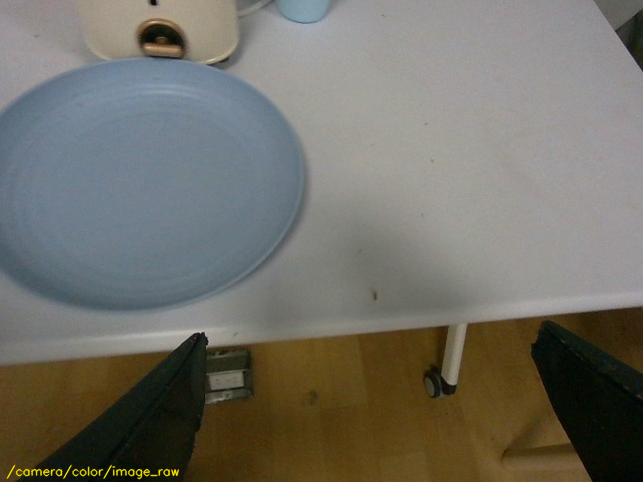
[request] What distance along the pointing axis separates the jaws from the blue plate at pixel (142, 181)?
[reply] 211 mm
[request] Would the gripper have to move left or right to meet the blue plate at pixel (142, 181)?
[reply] Left
